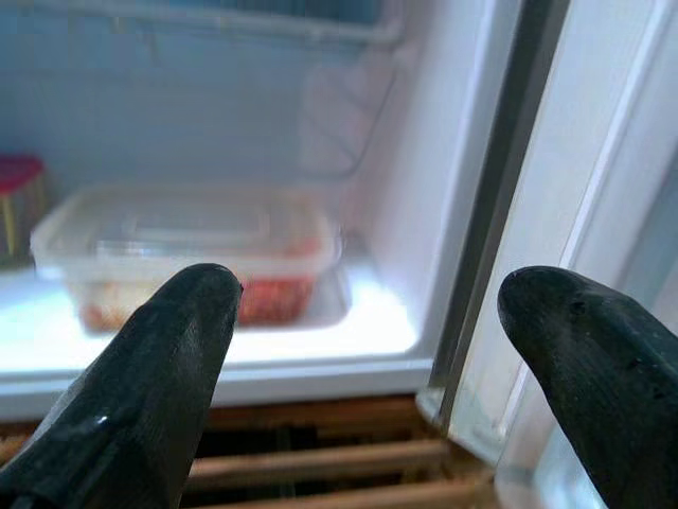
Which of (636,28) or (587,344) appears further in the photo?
(636,28)

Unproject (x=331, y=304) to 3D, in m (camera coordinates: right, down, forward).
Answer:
(-0.007, 0.042, 0.323)

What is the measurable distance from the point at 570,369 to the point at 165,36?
14.93 inches

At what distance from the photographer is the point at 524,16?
0.196m

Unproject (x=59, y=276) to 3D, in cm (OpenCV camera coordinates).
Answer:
(-16.8, 1.6, 25.3)

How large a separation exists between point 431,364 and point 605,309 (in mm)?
223

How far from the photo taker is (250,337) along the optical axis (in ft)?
0.916

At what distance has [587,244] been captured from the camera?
153 millimetres

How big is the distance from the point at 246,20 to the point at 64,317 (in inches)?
10.40

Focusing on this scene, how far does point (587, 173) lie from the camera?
0.523 feet

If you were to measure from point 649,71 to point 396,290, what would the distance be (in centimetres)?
21.6

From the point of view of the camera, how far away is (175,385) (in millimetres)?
65

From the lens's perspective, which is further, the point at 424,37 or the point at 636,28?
the point at 424,37

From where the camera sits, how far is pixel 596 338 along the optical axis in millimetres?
70

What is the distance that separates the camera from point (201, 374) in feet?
0.255

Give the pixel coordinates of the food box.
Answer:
(185,249)

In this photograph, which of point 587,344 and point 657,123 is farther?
point 657,123

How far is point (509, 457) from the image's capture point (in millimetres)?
166
